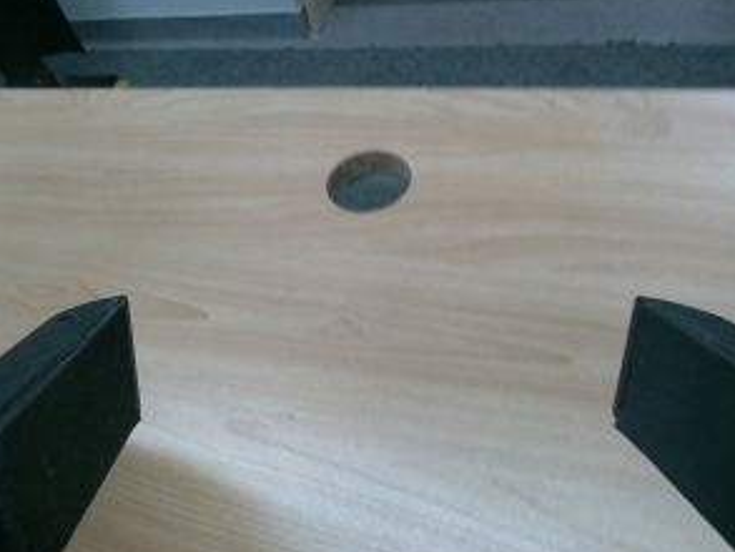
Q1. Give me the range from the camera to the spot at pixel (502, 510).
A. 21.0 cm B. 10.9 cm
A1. A.

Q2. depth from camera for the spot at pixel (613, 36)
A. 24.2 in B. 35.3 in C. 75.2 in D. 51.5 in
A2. D.

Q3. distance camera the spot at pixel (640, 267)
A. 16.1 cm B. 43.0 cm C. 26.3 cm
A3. C.

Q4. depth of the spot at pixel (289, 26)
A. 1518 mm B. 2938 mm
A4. A.

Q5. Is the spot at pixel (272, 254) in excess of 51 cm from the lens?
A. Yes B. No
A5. B.

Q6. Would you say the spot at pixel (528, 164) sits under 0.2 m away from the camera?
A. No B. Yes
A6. A.

